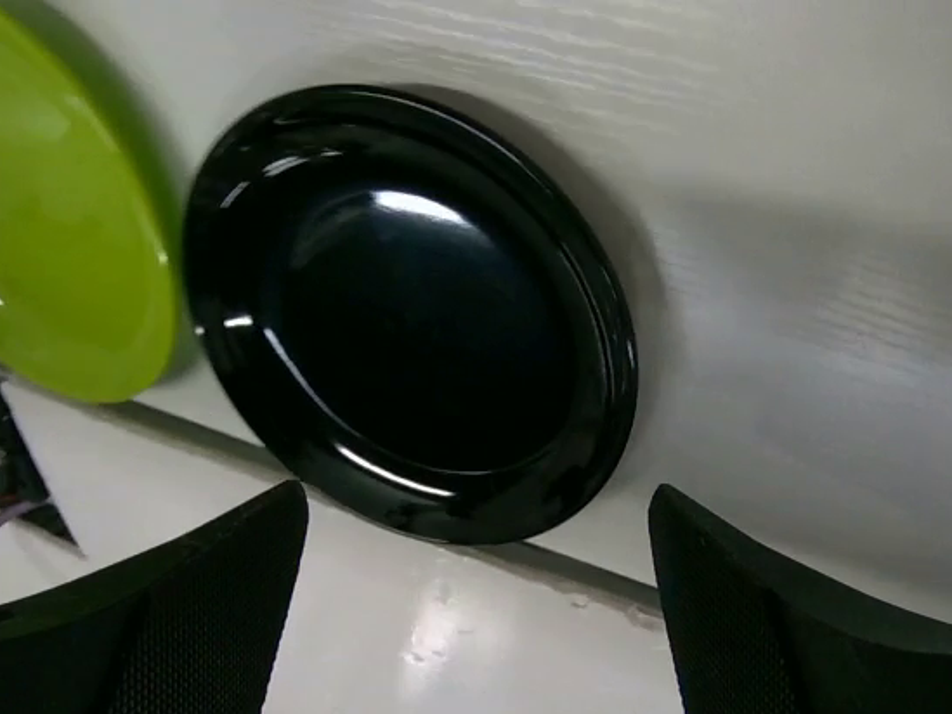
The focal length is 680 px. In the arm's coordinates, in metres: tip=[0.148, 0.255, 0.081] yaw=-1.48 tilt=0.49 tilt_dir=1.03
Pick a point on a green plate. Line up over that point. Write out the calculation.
Green plate: pixel (49, 252)
Going straight down, the gripper lands at: (565, 374)
Gap right in the image: about -0.209 m
Gap up in the image: about 0.007 m
Image right, in the arm's axes = (cos(yaw), sin(yaw)) = (cos(-1.48), sin(-1.48)) = (0.091, -0.996)
Image up, in the arm's axes = (-sin(yaw), cos(yaw)) = (0.996, 0.091)
Move = gap right * image right + gap up * image up = -0.209 * (0.091, -0.996) + 0.007 * (0.996, 0.091) = (-0.012, 0.209) m
New position = tip + move = (0.148, 0.255) + (-0.012, 0.209) = (0.136, 0.464) m
Length of the move = sqrt((-0.012)^2 + 0.209^2) = 0.209 m
Lined up to begin with (within 0.02 m)? 0.209 >= 0.02, so no
